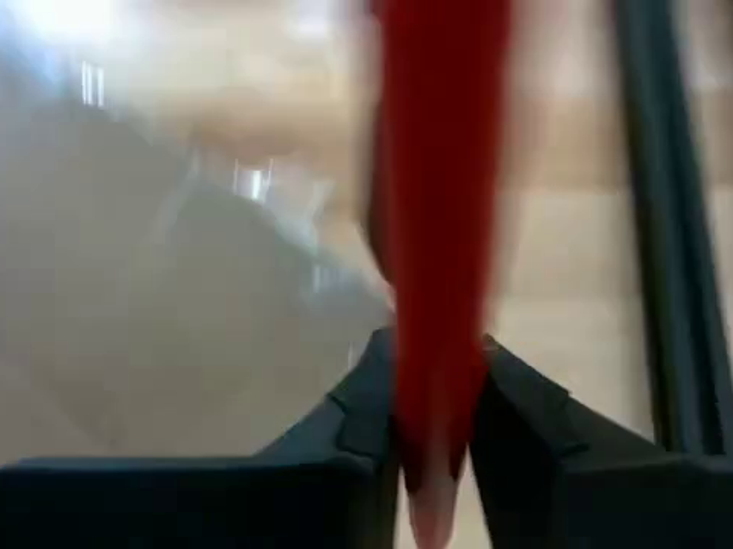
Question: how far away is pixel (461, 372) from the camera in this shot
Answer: 6.6 cm.

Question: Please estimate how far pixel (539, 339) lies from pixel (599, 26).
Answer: 14.5 cm.

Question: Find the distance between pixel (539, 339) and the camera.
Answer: 19.1 cm.

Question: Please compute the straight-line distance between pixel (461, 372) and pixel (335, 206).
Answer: 15.2 cm.

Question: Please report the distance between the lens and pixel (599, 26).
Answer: 21.6 cm.

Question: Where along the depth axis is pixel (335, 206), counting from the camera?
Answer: 21.0 cm.

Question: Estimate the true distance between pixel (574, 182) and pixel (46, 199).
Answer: 22.8 cm.

